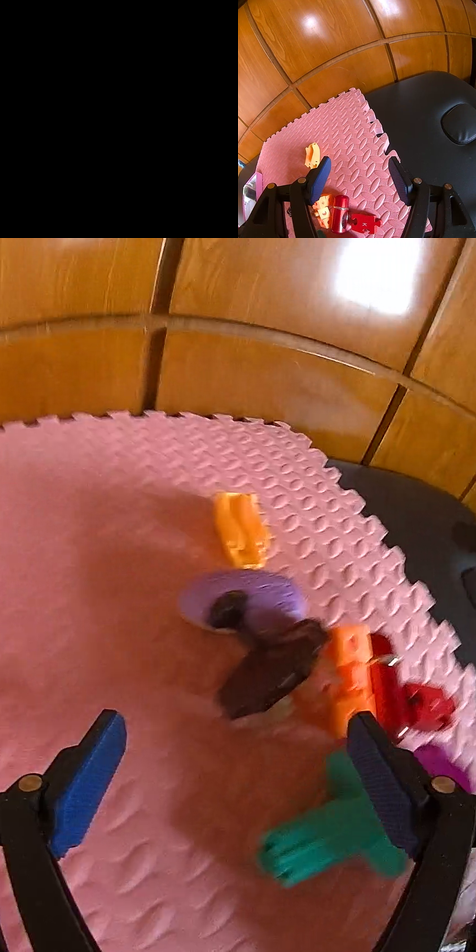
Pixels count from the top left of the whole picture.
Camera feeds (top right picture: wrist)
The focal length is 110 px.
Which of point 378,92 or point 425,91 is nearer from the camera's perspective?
point 425,91

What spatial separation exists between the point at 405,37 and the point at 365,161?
465 millimetres

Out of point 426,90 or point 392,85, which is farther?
point 392,85

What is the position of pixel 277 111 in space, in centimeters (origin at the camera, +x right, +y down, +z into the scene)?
(-35.3, -4.2, 40.7)

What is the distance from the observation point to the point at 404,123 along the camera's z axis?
0.260m

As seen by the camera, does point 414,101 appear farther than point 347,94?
No

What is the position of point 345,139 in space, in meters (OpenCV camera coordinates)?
(-0.028, 0.048, 0.262)

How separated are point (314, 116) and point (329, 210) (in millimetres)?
321

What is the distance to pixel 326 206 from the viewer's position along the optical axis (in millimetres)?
136

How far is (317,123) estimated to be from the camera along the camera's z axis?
0.353 m

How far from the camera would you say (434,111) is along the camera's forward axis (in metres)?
0.251

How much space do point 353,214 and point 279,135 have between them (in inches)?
17.88

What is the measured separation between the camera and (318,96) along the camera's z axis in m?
0.425

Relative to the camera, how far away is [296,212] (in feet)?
0.127

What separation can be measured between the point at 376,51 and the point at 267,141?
65.5 cm

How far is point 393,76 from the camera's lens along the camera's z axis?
43.8cm

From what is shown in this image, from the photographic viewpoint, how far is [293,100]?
40.4cm
